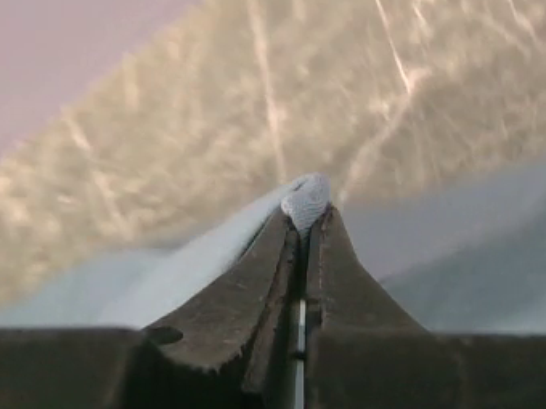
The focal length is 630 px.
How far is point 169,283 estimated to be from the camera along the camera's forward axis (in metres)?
0.55

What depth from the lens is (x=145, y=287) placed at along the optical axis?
0.56m

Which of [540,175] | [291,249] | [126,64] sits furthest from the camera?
[126,64]

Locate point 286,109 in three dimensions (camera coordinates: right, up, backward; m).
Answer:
(0.012, 0.079, -0.521)

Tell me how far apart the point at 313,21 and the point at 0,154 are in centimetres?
38.2

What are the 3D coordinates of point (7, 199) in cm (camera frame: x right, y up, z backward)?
(-27.3, 0.6, -68.1)

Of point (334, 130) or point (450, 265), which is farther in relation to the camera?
point (334, 130)

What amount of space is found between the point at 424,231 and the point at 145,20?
33.4 centimetres

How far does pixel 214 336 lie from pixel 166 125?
524mm

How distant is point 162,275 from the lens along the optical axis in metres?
0.55

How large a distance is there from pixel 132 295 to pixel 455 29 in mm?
348

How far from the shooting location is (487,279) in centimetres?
41.8

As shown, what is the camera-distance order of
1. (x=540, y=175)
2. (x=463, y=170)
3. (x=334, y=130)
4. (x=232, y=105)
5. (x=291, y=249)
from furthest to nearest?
(x=232, y=105)
(x=334, y=130)
(x=463, y=170)
(x=540, y=175)
(x=291, y=249)

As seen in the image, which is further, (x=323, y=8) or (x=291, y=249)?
(x=323, y=8)

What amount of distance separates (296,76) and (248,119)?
2.21 inches

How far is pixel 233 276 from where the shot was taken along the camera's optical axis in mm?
101

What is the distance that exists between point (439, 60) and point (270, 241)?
37.9cm

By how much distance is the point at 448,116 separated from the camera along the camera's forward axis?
0.45 meters

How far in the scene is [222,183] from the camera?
1.780 ft

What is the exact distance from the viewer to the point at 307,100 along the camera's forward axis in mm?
512

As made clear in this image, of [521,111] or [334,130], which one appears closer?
[521,111]

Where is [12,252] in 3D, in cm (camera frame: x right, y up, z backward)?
(-26.0, -4.7, -66.4)

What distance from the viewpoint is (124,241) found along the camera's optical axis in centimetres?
58.9
